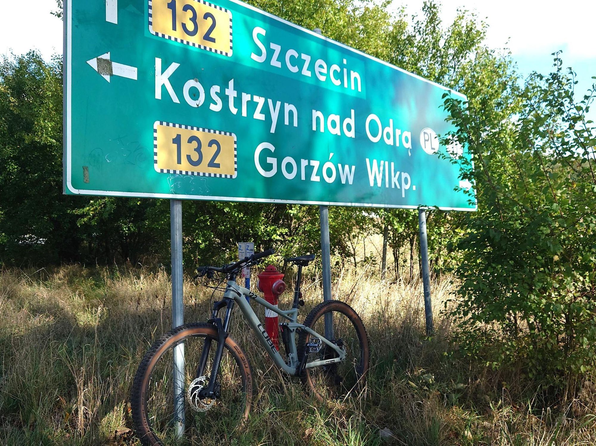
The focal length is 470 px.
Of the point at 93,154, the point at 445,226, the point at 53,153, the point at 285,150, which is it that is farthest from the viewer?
the point at 53,153

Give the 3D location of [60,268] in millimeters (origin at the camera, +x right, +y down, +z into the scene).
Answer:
(-6699, 1288, 13148)

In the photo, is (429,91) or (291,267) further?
(291,267)

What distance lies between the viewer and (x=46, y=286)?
9156 millimetres

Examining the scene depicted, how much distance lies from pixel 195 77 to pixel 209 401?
2.03m

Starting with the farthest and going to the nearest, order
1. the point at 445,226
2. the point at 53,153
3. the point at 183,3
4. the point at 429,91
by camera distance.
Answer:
the point at 53,153, the point at 445,226, the point at 429,91, the point at 183,3

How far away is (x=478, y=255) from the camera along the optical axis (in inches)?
143

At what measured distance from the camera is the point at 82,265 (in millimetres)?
14477

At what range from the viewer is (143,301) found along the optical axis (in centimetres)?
649

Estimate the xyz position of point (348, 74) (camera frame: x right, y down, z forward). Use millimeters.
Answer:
(464, -1350, 4262)

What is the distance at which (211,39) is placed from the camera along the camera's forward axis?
124 inches

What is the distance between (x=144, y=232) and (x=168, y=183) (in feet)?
42.3

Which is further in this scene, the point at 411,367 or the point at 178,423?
the point at 411,367

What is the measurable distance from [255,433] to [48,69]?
15773 mm

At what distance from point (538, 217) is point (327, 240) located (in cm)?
166

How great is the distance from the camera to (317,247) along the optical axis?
9336 millimetres

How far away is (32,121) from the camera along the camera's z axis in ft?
47.5

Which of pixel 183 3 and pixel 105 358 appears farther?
pixel 105 358

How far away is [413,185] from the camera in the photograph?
15.9 feet

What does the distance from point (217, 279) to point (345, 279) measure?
15.7 feet

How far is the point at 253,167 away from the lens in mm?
3346

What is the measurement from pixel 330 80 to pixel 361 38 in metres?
7.59

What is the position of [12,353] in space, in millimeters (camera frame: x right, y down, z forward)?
(-2606, 1192, 4270)
